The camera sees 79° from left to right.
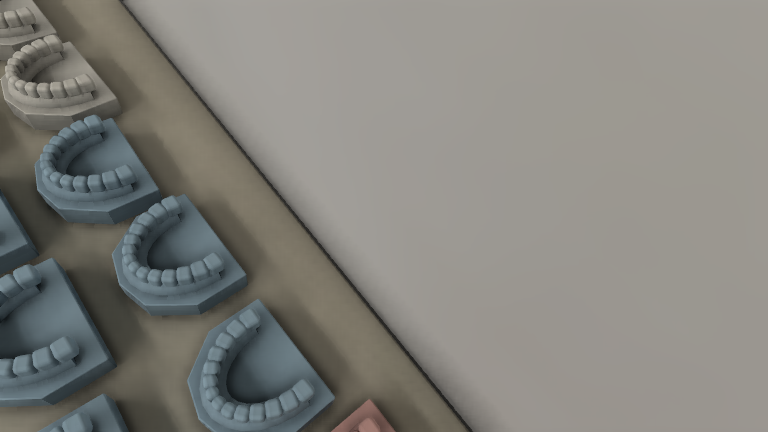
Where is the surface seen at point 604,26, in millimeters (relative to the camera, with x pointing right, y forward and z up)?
(49, 105, 43)

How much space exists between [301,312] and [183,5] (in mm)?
212

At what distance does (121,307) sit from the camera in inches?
10.64

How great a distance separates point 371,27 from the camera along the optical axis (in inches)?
6.59

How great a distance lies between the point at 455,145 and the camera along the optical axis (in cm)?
16.3

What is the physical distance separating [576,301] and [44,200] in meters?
0.317

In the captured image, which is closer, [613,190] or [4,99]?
[613,190]

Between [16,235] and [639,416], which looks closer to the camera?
[639,416]

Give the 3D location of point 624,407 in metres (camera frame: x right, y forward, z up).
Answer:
(0.082, 0.160, -0.066)

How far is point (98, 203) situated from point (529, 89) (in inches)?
10.55

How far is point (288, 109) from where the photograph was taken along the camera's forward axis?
0.835ft

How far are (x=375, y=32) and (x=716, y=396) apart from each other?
154mm

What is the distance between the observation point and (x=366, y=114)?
0.646 ft

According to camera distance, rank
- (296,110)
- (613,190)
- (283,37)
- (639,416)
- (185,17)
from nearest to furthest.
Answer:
1. (613,190)
2. (639,416)
3. (283,37)
4. (296,110)
5. (185,17)

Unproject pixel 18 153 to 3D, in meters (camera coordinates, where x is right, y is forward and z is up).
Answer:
(-0.245, 0.313, 0.042)

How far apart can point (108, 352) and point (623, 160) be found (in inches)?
10.32

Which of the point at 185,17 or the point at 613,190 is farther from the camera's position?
the point at 185,17

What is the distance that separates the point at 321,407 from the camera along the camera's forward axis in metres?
0.245

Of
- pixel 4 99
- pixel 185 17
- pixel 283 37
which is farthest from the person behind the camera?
pixel 4 99

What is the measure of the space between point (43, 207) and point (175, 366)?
139 mm

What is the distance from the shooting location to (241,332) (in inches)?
9.63

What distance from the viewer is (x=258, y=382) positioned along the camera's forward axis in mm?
246

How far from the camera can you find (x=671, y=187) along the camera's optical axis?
110mm
